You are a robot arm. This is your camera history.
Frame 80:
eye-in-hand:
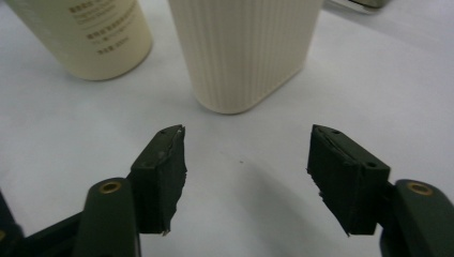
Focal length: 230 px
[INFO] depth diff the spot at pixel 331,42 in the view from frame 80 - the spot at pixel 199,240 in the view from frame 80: 7.1 cm
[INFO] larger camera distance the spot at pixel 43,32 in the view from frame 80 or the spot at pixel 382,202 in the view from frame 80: the spot at pixel 43,32 in the view from frame 80
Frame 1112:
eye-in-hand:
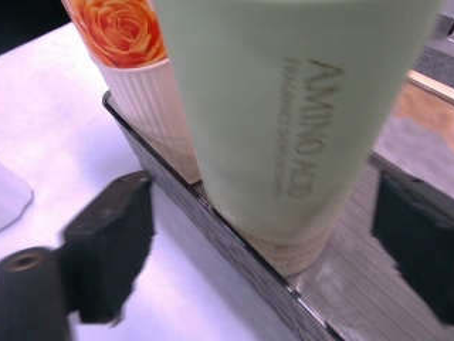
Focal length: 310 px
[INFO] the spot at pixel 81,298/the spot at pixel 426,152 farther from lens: the spot at pixel 426,152
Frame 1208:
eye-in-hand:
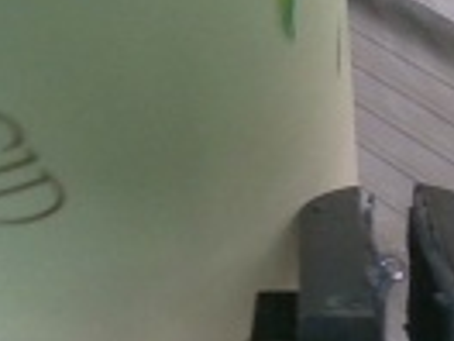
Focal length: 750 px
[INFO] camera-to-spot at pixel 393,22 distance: 22.0 cm
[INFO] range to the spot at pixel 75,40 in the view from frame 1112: 38.5 cm
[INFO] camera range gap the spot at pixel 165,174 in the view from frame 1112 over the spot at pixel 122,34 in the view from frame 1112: 4.6 cm
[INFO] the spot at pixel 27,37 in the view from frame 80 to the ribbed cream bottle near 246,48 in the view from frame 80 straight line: 23.9 cm
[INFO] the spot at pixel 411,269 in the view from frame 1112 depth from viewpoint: 7.9 cm
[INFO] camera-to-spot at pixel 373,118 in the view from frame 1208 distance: 20.4 cm
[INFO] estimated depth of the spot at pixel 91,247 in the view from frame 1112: 6.4 cm
